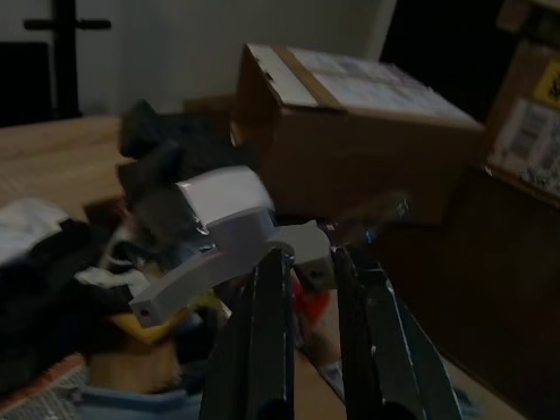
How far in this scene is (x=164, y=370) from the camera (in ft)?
0.708

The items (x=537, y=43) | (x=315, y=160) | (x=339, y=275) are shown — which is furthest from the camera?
(x=537, y=43)

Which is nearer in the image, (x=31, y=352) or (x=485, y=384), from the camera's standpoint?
(x=31, y=352)

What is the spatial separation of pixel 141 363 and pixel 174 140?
127 millimetres

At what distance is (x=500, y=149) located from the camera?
692mm

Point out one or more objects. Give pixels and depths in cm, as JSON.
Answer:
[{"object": "white plastic scrap", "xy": [221, 223], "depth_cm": 18.6}]

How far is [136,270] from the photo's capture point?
23.8cm

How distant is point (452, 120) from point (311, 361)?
0.334m

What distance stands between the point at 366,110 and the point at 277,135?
0.092 m

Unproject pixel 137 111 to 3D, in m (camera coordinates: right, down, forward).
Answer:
(-0.090, -0.062, 0.288)

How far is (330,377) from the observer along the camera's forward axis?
0.232 metres

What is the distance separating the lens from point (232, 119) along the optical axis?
0.613m

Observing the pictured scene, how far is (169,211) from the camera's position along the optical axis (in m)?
0.235

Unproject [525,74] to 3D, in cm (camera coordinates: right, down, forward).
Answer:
(34.2, -18.9, 64.6)

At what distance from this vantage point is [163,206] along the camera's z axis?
238 millimetres

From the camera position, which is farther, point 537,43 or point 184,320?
point 537,43

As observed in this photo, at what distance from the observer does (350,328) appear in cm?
8.9

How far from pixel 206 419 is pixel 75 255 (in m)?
0.201
